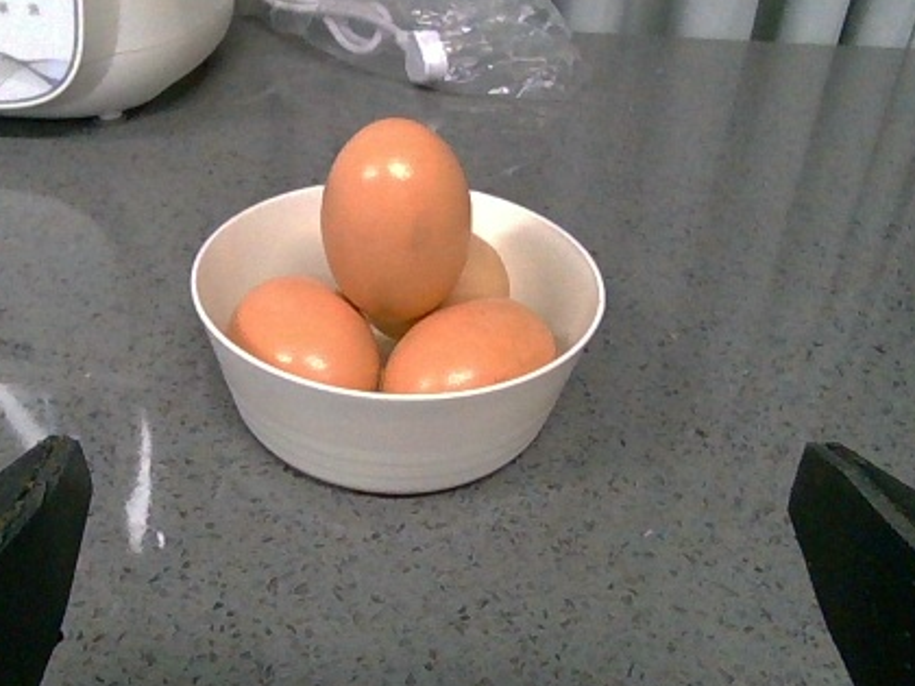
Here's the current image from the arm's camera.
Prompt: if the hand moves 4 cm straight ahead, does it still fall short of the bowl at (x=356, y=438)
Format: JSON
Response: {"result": true}

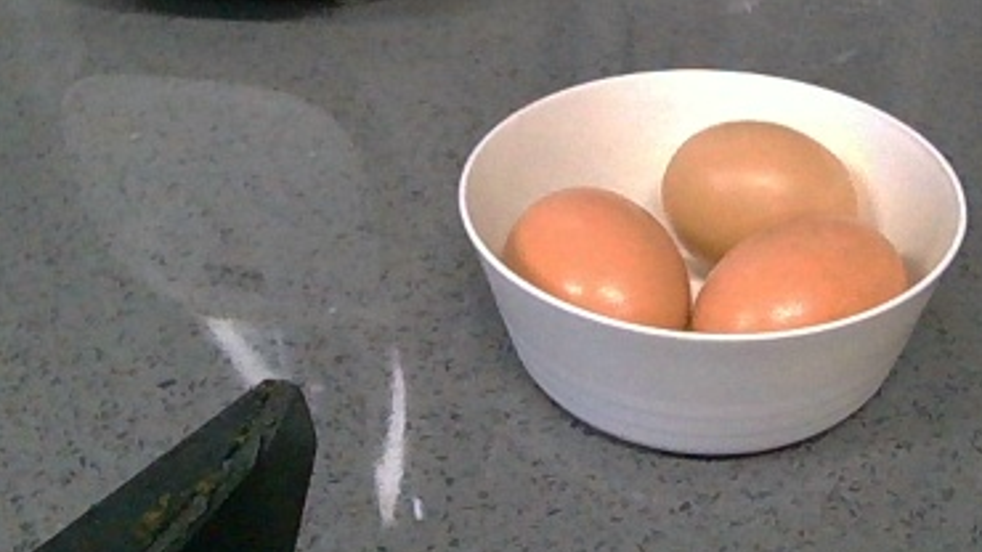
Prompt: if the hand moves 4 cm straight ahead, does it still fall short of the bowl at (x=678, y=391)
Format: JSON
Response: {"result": true}

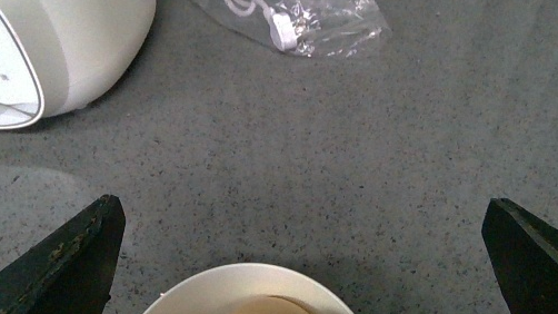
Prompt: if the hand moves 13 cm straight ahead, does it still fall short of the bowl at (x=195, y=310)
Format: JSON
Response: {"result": false}

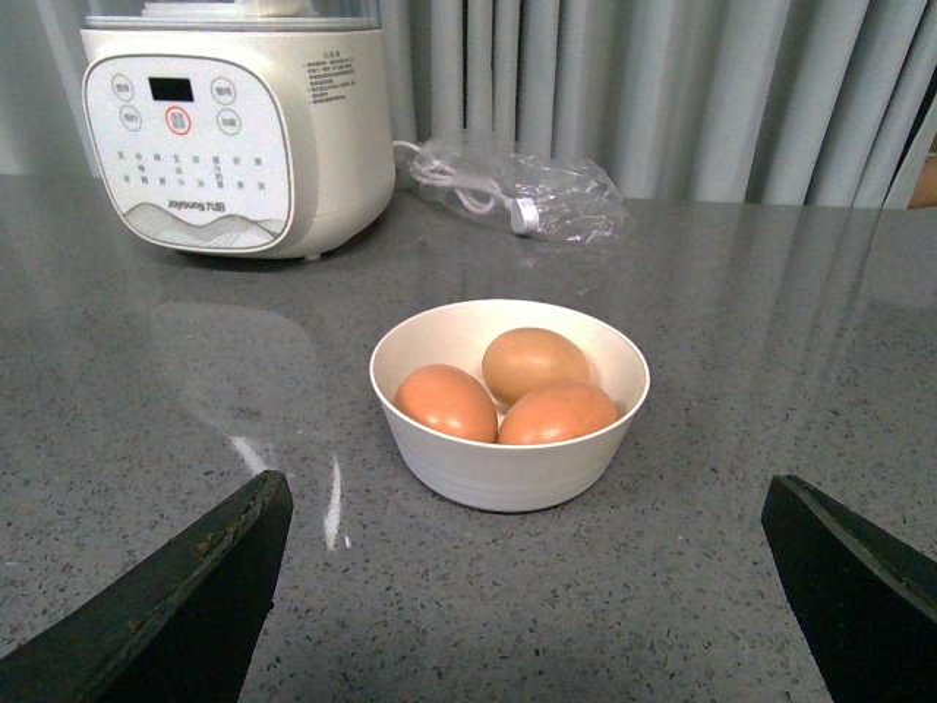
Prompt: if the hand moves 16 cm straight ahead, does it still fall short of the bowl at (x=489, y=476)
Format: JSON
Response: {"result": false}

